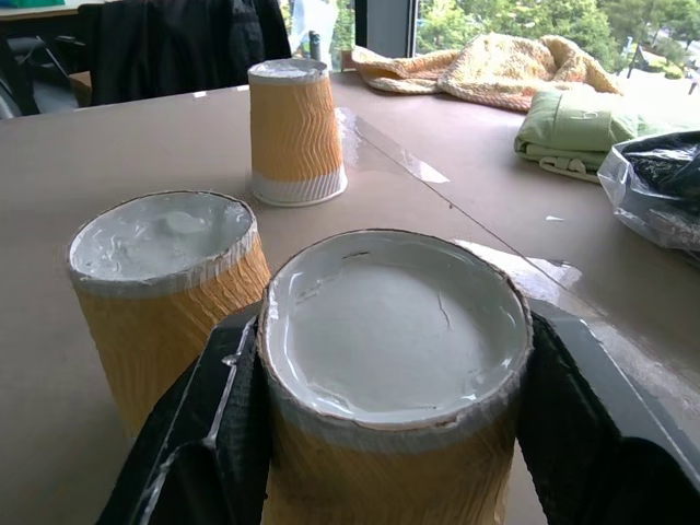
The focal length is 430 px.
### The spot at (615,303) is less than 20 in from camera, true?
Yes.

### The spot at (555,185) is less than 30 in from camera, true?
Yes.

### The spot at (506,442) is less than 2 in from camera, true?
No.

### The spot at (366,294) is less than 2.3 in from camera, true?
No.

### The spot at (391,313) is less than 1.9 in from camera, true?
No.

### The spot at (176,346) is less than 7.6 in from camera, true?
Yes.

